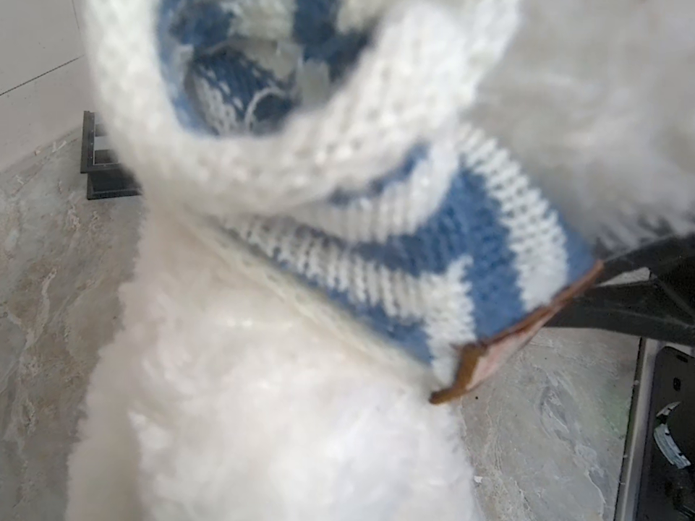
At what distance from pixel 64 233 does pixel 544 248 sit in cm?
55.9

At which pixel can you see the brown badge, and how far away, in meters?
[503, 350], 0.082 meters

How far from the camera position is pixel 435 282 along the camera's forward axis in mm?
69

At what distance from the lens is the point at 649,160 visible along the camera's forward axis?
0.072 m

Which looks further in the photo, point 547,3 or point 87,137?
point 87,137

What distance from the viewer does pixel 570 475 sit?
445mm

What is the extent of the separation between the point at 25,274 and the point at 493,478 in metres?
0.484

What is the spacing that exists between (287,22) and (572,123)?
4.1 cm

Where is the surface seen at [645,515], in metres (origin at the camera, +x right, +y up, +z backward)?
(0.233, -0.191, -0.426)

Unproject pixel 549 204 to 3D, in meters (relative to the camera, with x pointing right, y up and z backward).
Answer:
(0.027, 0.007, -0.072)

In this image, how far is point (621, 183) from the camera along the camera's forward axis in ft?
0.242

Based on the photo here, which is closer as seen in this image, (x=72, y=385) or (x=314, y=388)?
(x=314, y=388)

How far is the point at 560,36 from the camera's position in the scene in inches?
2.69

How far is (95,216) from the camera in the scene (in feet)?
1.740

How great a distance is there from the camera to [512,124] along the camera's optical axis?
0.071 metres

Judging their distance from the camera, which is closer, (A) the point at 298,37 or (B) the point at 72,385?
(A) the point at 298,37

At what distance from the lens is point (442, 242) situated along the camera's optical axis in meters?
0.066

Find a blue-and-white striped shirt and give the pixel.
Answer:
(426, 230)

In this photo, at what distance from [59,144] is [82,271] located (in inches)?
9.02
